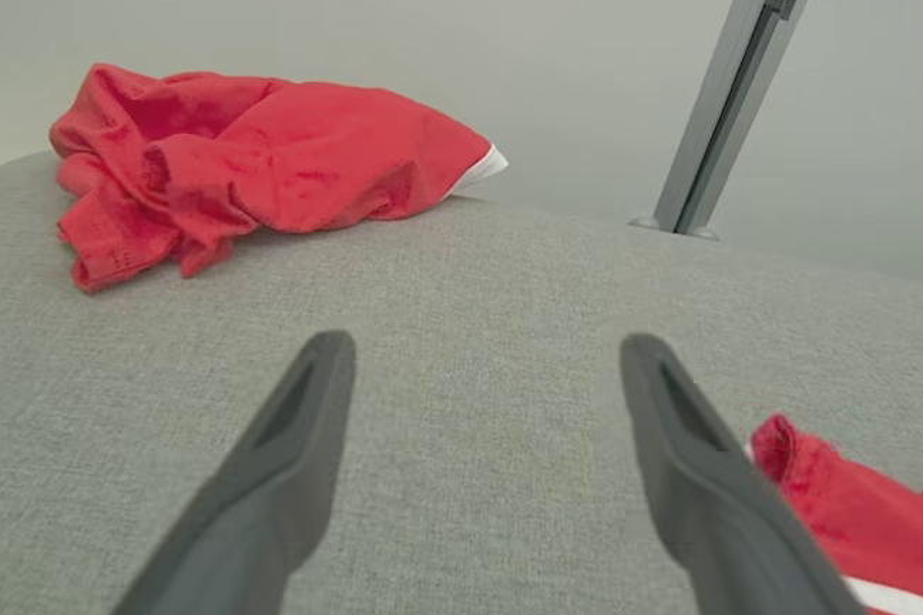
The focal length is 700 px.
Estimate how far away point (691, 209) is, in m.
0.80
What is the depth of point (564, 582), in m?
0.23
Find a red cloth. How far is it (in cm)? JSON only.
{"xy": [210, 157], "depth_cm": 33.9}
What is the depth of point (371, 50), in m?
0.70
